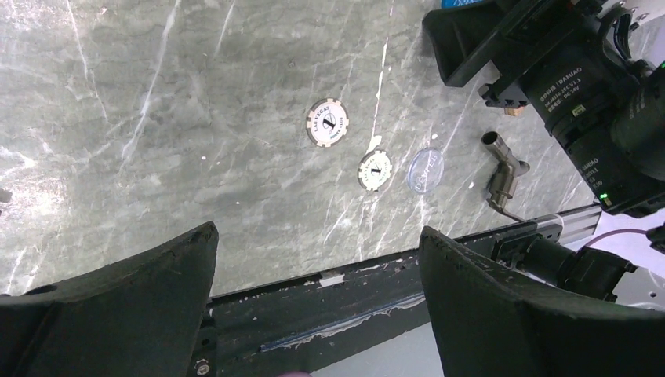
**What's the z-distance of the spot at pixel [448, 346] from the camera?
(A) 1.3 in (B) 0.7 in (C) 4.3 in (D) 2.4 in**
(C)

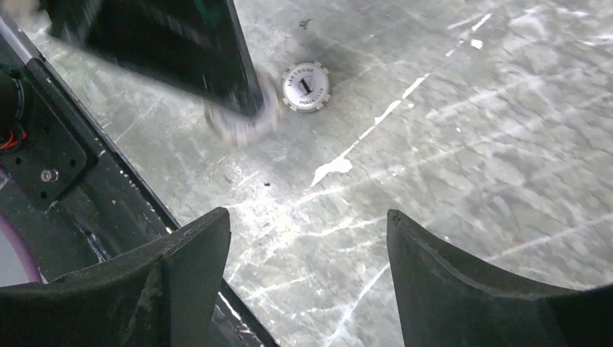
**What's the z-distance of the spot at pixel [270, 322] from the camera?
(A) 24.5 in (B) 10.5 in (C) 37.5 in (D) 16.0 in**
(B)

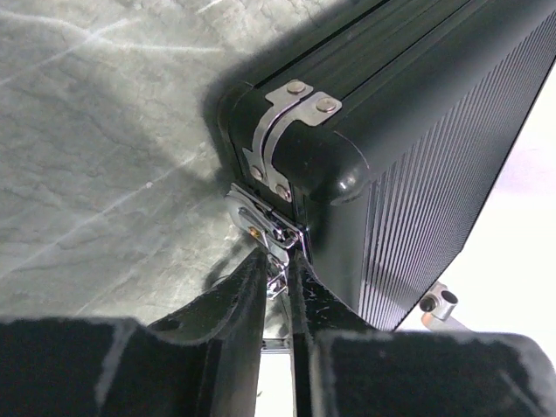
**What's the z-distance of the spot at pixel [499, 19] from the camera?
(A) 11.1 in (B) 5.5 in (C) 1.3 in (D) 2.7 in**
(B)

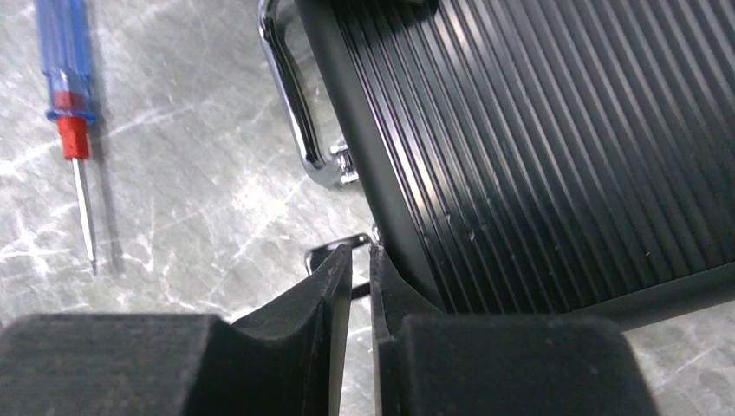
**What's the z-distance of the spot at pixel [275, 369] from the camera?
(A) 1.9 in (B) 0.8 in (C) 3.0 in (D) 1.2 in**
(A)

